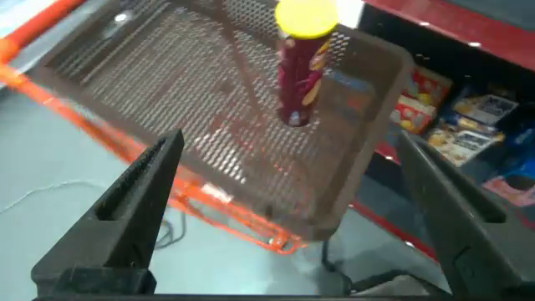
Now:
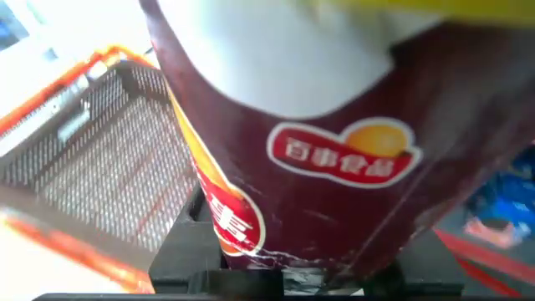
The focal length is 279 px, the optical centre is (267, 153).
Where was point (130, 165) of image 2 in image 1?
[168, 75]
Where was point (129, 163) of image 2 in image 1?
[167, 72]
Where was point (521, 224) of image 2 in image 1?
out of view
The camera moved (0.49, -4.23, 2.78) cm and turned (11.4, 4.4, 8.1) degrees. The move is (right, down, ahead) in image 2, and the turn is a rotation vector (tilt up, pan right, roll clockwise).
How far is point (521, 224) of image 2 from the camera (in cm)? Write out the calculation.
In image 1: out of view, so can't triangulate
Depth by eye ≈ 64.4 cm
